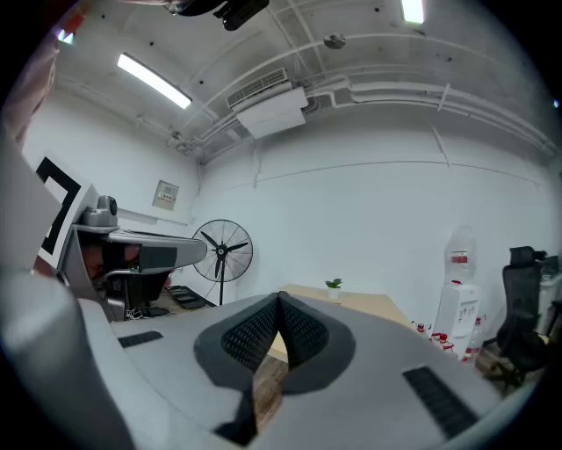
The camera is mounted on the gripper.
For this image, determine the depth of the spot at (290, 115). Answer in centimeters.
about 141 centimeters
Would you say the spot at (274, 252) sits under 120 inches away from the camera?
yes
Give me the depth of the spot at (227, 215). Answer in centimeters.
about 203 centimeters
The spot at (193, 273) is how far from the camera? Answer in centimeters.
about 219 centimeters
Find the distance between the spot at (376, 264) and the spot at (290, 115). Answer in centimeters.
about 197 centimeters
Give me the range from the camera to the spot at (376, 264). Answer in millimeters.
about 1039 millimeters
